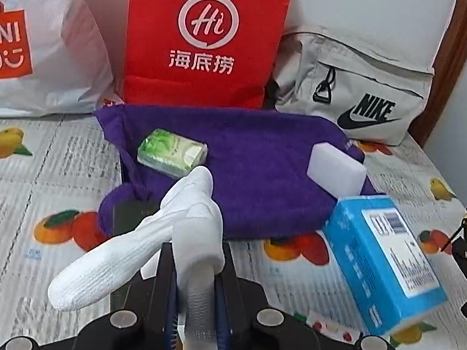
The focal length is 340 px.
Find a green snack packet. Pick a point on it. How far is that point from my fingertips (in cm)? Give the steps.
Where the fingertips would meet: pixel (192, 255), depth: about 13.1 cm
Green snack packet: pixel (163, 151), depth: about 41.0 cm
Forward = object depth - fingertip depth = 41.0 - 13.1 = 27.9 cm
Right of the fingertips: about -3.5 cm
Down from the fingertips: about -5.4 cm
Straight-line distance = sqrt(forward^2 + right^2 + down^2) = sqrt(27.9^2 + (-3.5)^2 + (-5.4)^2) = 28.6 cm
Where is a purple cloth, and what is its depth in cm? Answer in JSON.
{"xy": [258, 151], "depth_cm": 48.9}
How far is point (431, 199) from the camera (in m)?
0.490
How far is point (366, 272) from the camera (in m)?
0.303
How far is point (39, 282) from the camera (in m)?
0.277
